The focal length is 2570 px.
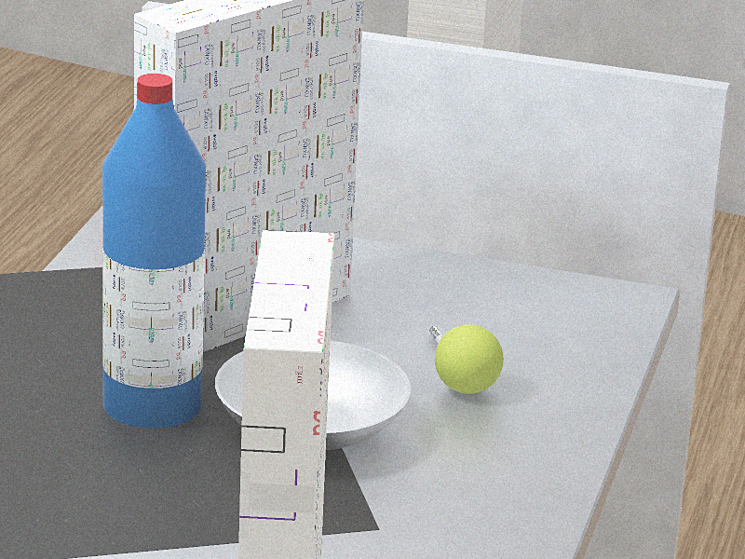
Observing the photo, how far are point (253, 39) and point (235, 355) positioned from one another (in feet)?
0.925

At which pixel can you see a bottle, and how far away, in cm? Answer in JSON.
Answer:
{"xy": [153, 265], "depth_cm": 218.8}

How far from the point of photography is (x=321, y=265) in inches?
74.51

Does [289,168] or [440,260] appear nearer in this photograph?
[289,168]

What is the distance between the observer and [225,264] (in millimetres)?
2368

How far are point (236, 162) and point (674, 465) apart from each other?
2.340 ft

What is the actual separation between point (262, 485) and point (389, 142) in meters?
0.950

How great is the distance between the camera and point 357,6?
2.370 metres

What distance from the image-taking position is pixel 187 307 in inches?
87.45

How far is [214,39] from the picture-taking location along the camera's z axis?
2.257 m

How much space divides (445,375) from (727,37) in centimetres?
236.1

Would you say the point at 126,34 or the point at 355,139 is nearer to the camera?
the point at 355,139

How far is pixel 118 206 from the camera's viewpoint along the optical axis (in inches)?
85.61

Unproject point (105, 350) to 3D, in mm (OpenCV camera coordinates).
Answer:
(-234, 62, 2254)

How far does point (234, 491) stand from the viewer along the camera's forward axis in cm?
216.9

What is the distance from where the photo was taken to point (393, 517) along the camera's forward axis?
214.3 centimetres

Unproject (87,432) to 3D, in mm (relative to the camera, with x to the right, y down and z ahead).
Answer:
(-249, 134, 2246)

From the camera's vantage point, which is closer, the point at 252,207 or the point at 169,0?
the point at 252,207
